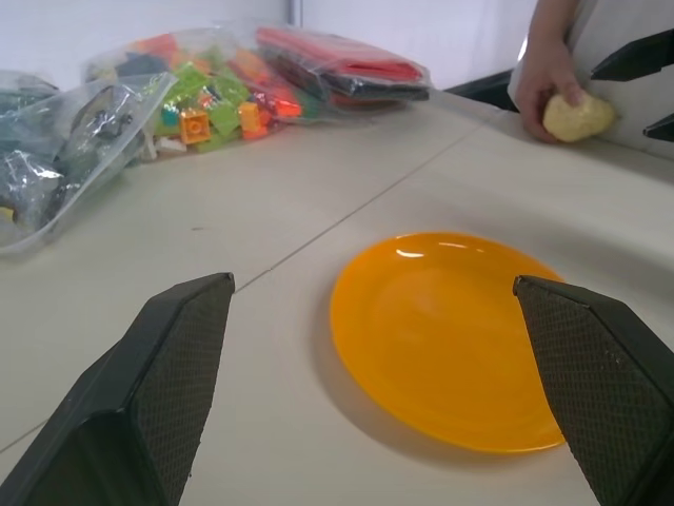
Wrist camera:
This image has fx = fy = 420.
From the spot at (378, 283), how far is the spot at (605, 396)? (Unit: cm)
Estimated: 27.3 cm.
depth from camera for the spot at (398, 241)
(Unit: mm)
Depth: 371 mm.
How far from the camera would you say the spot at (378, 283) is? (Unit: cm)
Maybe 34.3 cm.
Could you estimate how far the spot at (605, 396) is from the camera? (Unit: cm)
Roughly 7.0 cm from the viewpoint.
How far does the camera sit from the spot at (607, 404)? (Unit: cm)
It's roughly 6.9 cm from the lens.
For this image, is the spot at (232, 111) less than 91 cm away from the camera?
yes
